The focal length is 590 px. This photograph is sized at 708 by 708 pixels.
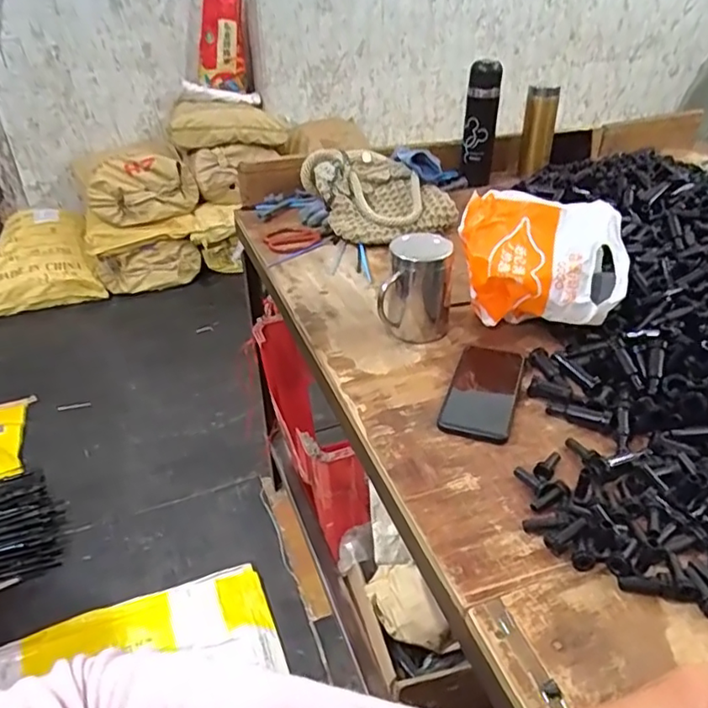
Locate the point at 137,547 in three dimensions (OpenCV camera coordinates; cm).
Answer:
(-50.6, 45.3, 138.0)

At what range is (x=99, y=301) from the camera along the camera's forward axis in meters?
2.20

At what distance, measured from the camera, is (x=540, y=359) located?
2.268 ft

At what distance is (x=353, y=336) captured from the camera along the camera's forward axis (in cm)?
76.6

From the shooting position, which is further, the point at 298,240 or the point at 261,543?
the point at 261,543

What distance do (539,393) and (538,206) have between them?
24.0cm

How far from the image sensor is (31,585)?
1.30m

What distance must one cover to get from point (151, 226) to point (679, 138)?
1.70 m

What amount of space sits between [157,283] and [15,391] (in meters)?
0.61

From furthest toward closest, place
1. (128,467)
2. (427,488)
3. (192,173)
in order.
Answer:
(192,173) → (128,467) → (427,488)

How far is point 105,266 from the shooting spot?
217.8cm

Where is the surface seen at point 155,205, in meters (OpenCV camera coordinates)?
(-0.705, -0.528, 2.102)

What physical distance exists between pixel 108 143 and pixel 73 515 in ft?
4.83

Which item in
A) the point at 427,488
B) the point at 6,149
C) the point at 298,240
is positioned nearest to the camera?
the point at 427,488

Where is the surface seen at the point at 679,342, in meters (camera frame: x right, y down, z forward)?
(0.358, -0.012, 0.650)

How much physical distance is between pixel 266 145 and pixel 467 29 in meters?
0.97

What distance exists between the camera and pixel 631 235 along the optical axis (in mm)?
896

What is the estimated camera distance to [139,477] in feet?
5.14

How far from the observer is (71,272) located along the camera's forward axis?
213.6 centimetres

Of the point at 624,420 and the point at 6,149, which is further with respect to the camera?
the point at 6,149

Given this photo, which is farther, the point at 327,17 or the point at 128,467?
the point at 327,17

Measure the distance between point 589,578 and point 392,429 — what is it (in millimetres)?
232

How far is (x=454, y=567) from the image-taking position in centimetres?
48.4
